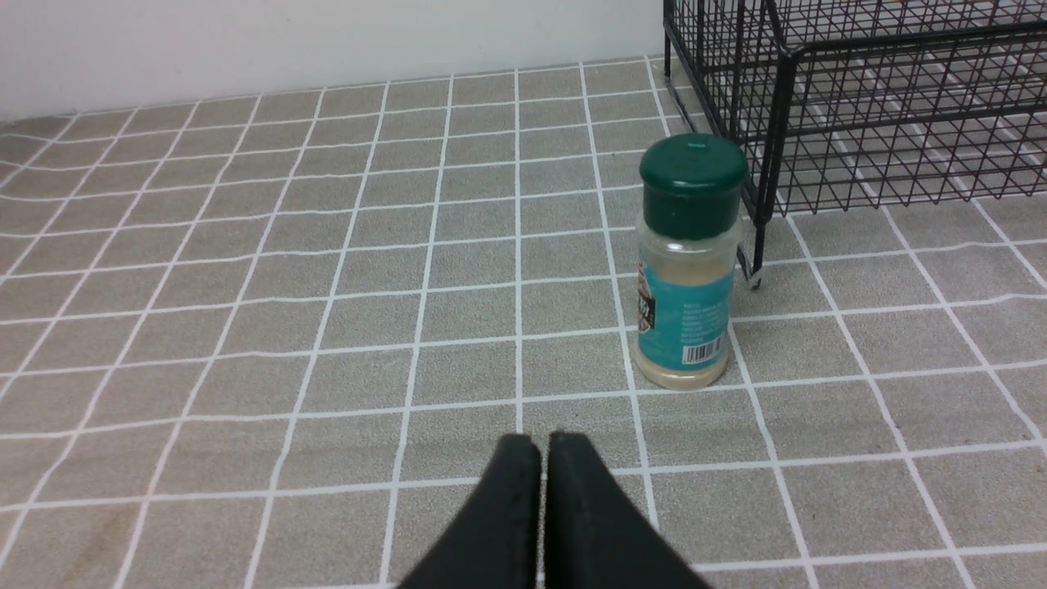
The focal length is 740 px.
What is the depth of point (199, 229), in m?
0.43
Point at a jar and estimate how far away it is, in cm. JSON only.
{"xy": [689, 262], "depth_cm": 26.9}
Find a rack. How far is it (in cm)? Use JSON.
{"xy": [858, 98], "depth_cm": 46.7}
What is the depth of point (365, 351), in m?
0.34
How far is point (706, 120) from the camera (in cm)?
48.4
